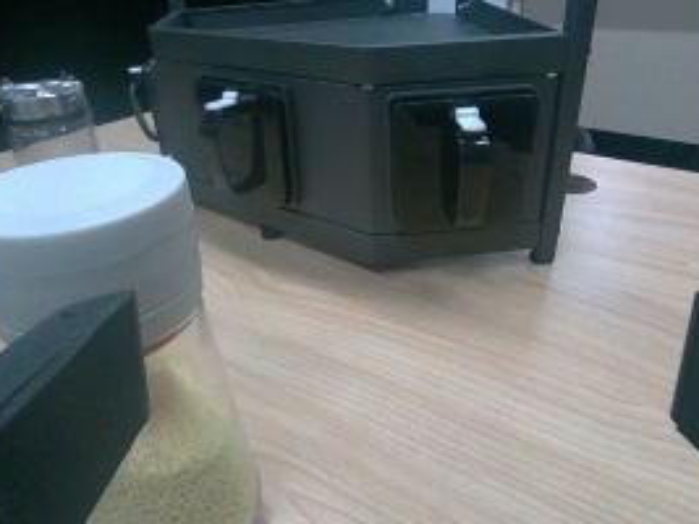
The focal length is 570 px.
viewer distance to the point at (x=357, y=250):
15 inches
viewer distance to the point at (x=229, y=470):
7 inches
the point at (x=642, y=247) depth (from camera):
16 inches
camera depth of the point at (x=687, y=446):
10 inches
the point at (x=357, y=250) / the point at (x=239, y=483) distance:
9 inches
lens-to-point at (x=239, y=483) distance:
8 inches
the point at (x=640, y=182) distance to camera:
20 inches
